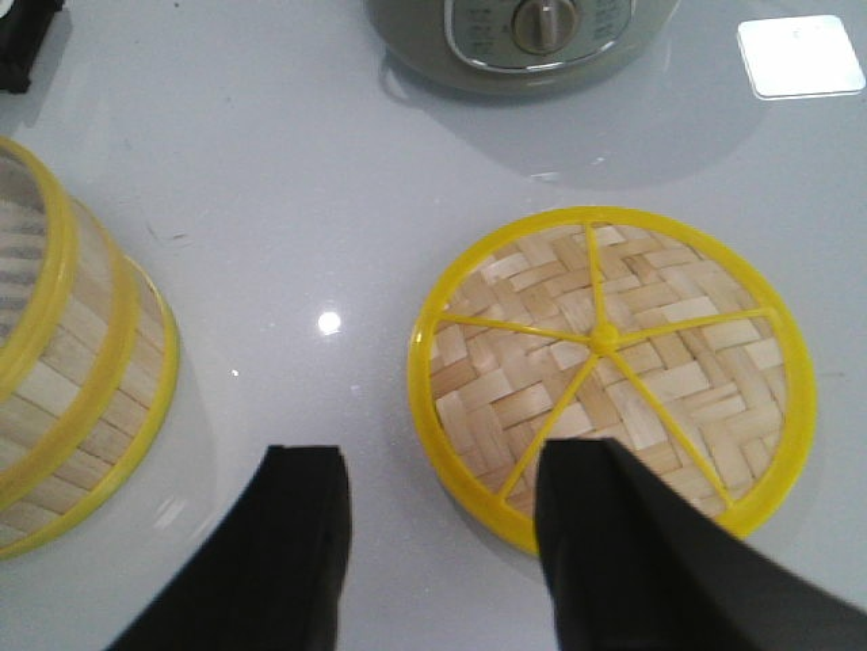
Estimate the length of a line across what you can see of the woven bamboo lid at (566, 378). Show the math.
Real size ≈ 21.9 cm
Opposite edges: (409, 390), (808, 360)
Size in pixels = sqrt((808 - 409)^2 + (390 - 360)^2) = 400 px
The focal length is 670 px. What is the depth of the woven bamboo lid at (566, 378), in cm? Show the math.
Distance = focal length * real size / size in pixels = 670 * 21.9 / 400 = 36.7 cm
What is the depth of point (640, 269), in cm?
39.3
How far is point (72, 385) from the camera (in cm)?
33.1
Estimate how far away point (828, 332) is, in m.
0.396
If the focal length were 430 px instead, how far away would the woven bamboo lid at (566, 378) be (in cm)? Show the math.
Distance = focal length * real size / size in pixels = 430 * 21.9 / 400 = 23.5 cm
